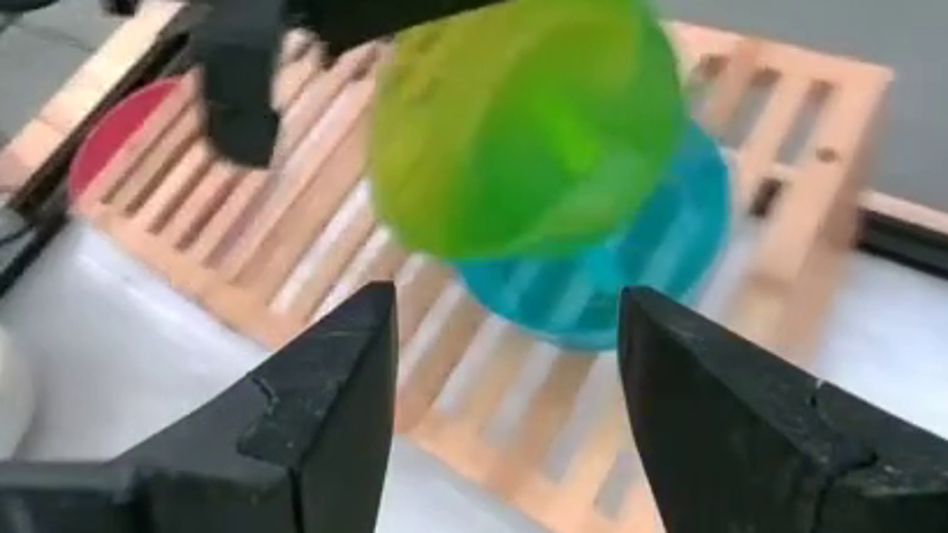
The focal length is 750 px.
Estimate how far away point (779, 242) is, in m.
0.314
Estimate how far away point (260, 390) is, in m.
0.072
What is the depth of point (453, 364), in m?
0.343
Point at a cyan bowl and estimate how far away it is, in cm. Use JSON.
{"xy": [629, 263], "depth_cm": 31.6}
